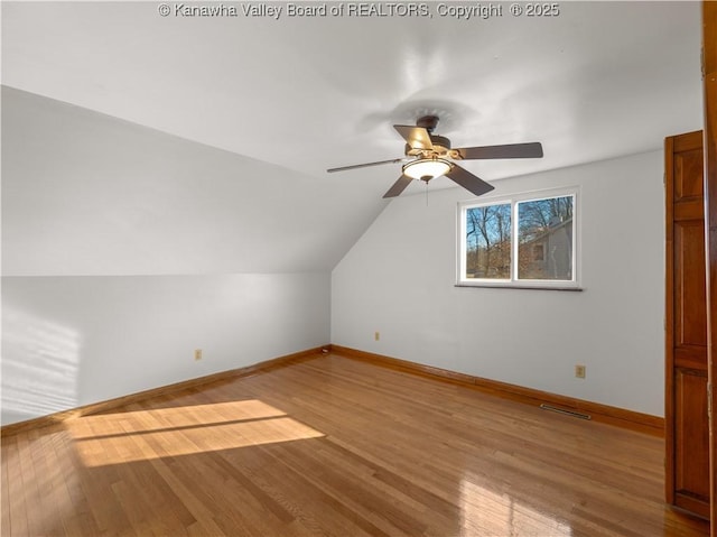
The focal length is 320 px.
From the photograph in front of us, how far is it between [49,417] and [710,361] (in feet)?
13.5

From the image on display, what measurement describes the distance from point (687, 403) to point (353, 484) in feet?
6.43

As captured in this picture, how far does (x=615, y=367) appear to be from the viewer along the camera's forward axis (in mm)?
2785

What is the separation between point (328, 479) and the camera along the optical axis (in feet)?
6.64

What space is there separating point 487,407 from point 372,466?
4.83 feet

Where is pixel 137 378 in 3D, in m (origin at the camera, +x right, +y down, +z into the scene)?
(-2.24, 1.11, 3.20)

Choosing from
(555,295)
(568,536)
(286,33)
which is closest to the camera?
(286,33)

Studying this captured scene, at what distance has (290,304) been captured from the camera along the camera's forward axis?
4.67 m

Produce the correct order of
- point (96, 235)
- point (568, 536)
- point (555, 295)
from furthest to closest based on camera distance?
point (555, 295) → point (96, 235) → point (568, 536)

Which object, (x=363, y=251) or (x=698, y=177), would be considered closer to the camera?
(x=698, y=177)

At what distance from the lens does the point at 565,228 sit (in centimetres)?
314

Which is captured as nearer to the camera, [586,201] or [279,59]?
[279,59]

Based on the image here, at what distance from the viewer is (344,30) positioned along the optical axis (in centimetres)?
127

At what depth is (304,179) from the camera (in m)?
3.13

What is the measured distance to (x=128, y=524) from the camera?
5.49 feet

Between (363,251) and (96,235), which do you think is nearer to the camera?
(96,235)

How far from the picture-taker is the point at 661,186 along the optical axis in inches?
101

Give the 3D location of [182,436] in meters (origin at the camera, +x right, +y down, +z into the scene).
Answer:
(-1.41, 1.34, 2.53)

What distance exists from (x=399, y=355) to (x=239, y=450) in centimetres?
241

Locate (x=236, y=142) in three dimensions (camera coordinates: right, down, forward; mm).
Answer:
(-891, -920, 2316)

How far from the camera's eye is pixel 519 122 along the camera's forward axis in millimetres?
2084

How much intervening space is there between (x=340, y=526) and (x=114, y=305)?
286 cm

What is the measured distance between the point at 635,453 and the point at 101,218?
14.4 feet
